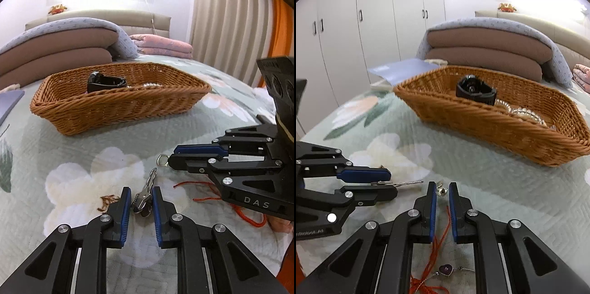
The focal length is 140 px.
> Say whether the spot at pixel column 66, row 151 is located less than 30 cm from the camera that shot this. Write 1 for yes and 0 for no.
1
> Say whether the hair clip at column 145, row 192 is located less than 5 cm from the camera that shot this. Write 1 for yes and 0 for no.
0
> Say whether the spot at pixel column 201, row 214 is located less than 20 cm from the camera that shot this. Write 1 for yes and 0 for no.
1
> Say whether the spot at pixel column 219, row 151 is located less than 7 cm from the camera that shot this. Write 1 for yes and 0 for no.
0
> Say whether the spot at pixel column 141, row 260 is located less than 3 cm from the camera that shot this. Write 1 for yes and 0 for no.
0
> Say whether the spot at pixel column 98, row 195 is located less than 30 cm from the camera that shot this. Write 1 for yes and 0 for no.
1
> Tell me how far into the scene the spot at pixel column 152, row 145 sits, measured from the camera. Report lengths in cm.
The camera is 17.9 cm from the spot at pixel column 152, row 145.
